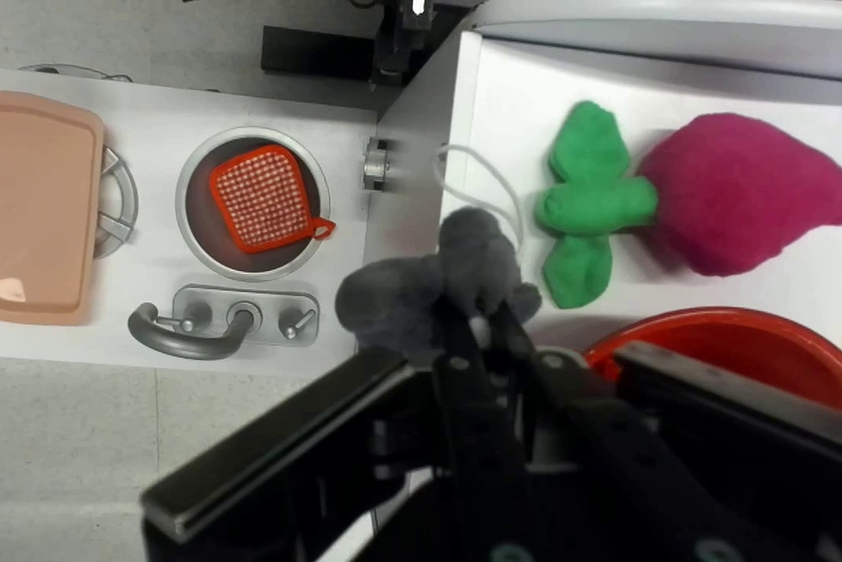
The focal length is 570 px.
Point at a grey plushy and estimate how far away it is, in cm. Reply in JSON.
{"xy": [389, 301], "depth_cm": 16.2}
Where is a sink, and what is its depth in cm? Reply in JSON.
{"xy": [201, 230], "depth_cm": 62.1}
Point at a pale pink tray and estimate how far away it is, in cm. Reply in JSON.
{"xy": [19, 206], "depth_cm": 57.3}
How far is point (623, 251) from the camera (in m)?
0.253
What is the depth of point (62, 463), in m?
1.125
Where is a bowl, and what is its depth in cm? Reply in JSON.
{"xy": [744, 331], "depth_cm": 21.3}
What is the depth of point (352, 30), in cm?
101.7
